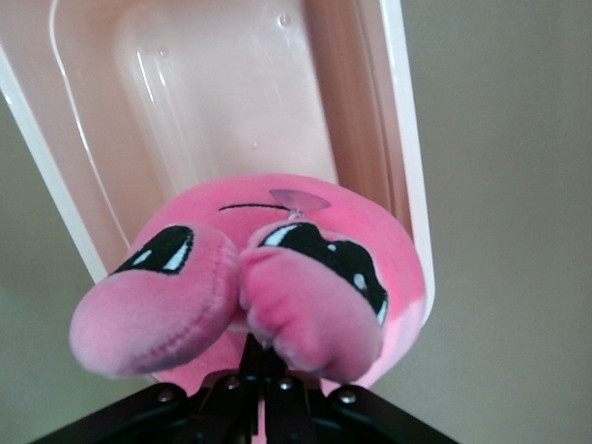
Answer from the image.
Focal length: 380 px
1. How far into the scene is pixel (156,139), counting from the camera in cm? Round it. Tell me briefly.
36 cm from the camera.
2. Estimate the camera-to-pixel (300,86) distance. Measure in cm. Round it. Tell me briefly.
Somewhere near 35 cm.
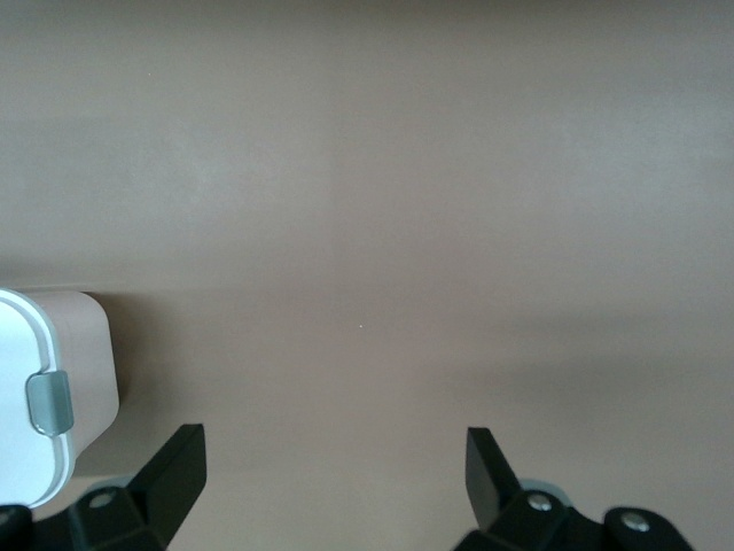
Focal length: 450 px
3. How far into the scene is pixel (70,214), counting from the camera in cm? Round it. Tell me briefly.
58 cm from the camera.
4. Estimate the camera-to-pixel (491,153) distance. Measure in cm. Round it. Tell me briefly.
Somewhere near 56 cm.
